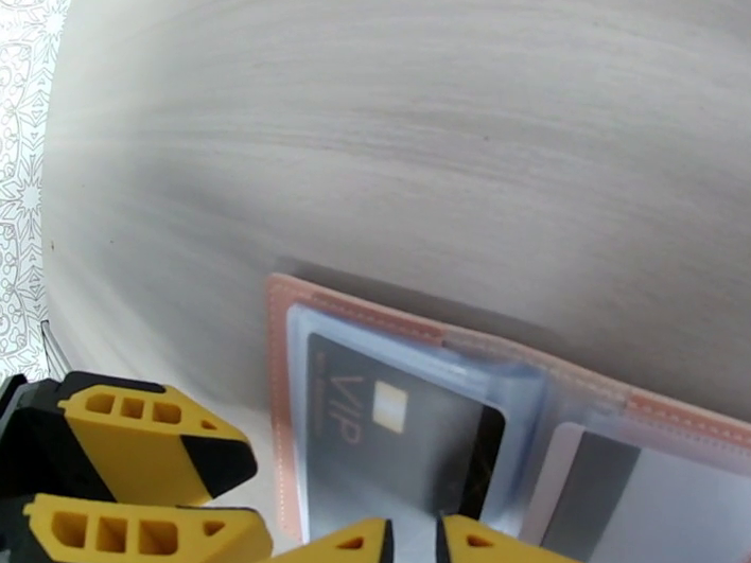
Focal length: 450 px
Q: Is the gripper horizontally offset to the right of the pinkish card holder seen at (278, 412)?
A: Yes
Q: Moving the pinkish card holder seen at (278, 412) toward the dark credit card seen at (404, 442): is that a move to the left or to the right in this view?
A: Right
Q: After a forward step of 0.075 m, would the gripper's fingertips sit beyond the pinkish card holder seen at (278, 412)?
A: Yes
